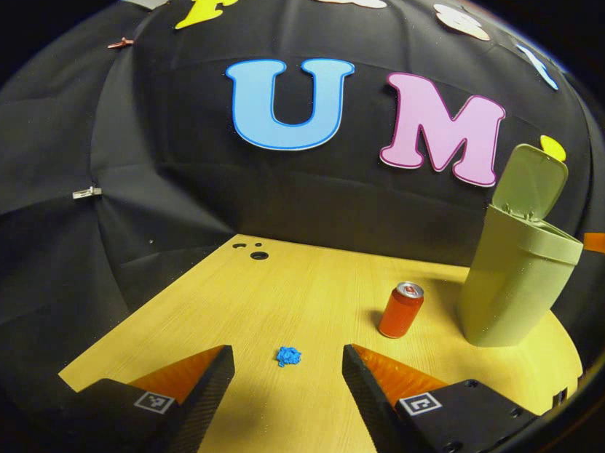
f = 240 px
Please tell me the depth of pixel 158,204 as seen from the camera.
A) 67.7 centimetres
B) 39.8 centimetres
A

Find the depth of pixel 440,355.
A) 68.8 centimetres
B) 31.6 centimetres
B

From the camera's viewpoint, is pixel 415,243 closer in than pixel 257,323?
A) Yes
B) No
B

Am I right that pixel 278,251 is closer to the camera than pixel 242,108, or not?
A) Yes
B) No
B

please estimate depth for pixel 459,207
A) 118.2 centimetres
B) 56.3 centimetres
B

